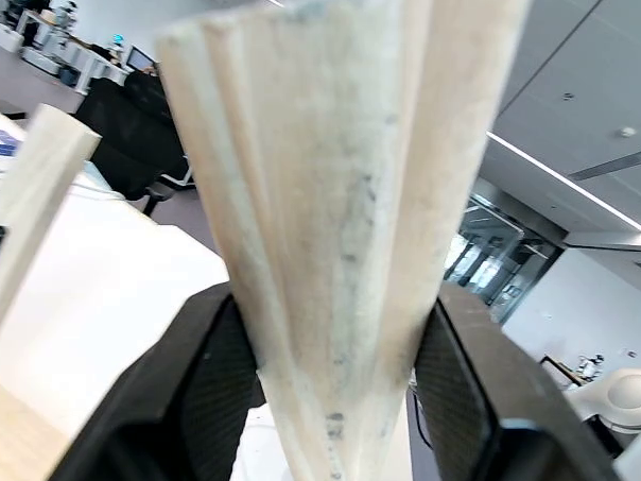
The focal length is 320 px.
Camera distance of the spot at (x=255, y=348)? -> Estimated at 8.1 centimeters.
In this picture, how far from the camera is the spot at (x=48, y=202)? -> About 22.8 centimeters from the camera.
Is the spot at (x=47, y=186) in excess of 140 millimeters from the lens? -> yep
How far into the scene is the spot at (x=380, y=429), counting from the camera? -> Roughly 8.9 centimeters from the viewpoint.
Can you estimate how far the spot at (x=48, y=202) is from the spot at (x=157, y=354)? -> approx 23.4 centimeters
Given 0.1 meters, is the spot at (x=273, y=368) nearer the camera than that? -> yep
